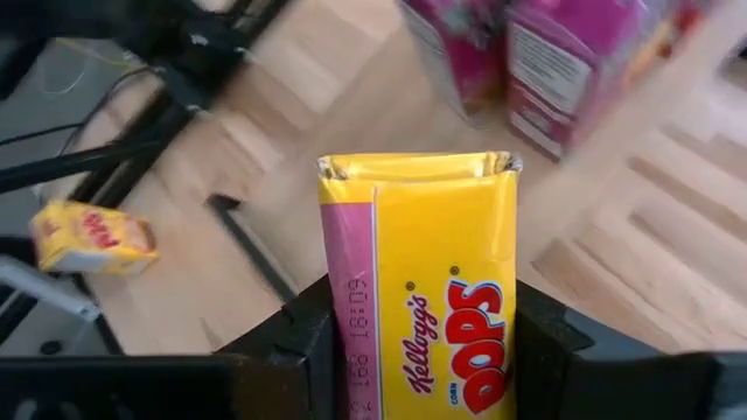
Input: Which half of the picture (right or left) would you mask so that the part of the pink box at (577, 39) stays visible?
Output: Left.
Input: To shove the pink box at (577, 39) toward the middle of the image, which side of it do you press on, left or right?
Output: Right.
